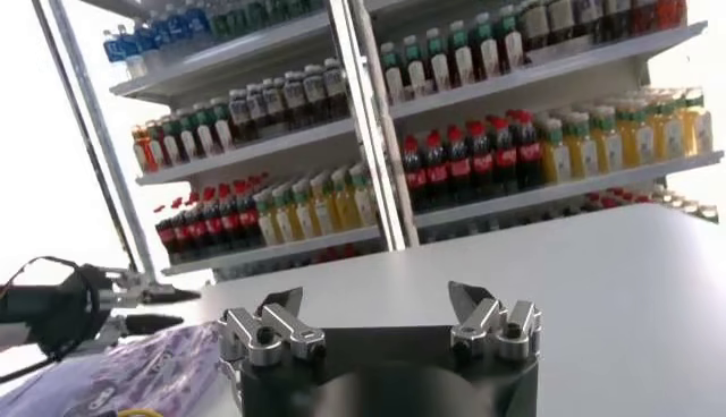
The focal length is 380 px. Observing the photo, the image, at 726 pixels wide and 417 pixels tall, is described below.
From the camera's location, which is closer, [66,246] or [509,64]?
[509,64]

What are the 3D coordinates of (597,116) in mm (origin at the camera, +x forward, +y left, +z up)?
(1079, -665, 280)

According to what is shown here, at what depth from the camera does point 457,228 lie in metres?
1.389

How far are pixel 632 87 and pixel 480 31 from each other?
0.658m

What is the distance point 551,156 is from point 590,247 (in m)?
0.682

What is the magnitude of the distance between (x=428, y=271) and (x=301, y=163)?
1132 millimetres

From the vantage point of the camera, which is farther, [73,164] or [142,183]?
[73,164]

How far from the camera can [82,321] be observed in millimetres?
336

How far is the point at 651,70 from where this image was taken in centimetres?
130.6

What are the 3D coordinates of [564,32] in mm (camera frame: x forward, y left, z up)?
(1082, -572, 524)

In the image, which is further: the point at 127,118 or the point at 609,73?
the point at 127,118

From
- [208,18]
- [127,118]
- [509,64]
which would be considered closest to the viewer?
[509,64]

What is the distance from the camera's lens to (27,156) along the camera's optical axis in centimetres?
218.5

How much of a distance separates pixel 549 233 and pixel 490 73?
2.329 ft

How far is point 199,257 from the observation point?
1420 millimetres

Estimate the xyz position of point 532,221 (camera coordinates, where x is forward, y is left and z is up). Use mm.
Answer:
(1319, -582, -30)

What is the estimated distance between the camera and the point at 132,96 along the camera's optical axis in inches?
58.04

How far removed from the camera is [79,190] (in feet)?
7.177

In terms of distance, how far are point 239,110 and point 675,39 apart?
4.364 ft

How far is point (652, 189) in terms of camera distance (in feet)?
4.094

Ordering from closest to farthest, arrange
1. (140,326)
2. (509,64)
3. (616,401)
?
(616,401) → (140,326) → (509,64)

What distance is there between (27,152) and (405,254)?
101.32 inches

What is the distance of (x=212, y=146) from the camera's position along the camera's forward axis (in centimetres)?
135.4
